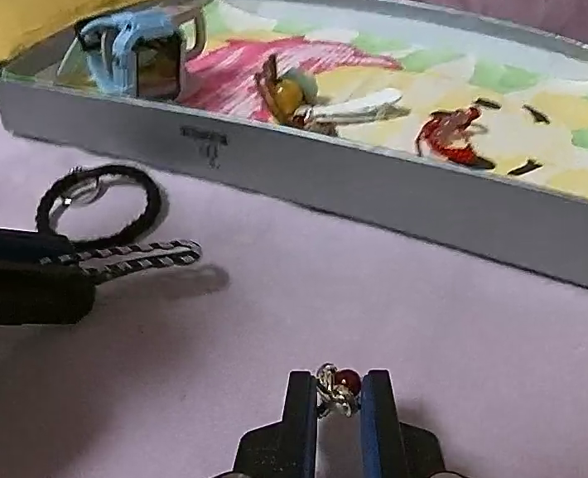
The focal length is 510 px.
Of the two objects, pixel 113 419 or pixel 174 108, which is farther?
pixel 174 108

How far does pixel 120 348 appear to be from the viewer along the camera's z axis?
0.155 m

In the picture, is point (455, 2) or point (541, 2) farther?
point (455, 2)

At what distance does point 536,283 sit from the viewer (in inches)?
6.81

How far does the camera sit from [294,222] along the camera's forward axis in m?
0.201

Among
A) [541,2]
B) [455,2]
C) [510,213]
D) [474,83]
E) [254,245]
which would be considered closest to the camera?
[510,213]

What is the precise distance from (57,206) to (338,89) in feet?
0.564

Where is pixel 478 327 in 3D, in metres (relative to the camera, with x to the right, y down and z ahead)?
(0.061, 0.029, 0.159)

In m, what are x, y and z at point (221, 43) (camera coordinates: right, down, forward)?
(-0.057, -0.149, 0.368)

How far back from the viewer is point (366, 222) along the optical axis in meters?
0.200

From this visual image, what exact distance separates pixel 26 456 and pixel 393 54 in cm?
34.0

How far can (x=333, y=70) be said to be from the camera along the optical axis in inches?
12.54

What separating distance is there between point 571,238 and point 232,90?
0.211m

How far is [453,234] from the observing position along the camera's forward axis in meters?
0.182

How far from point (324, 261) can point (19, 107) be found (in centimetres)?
19.9

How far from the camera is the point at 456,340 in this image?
0.156 m

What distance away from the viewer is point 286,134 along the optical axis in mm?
185

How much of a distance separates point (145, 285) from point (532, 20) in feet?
4.182

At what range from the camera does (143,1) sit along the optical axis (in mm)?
677

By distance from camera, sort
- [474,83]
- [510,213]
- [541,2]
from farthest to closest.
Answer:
[541,2]
[474,83]
[510,213]

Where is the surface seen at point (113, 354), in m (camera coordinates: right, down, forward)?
(-0.058, 0.036, 0.153)

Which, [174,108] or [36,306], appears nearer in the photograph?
[36,306]

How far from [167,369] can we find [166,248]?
1.65 inches
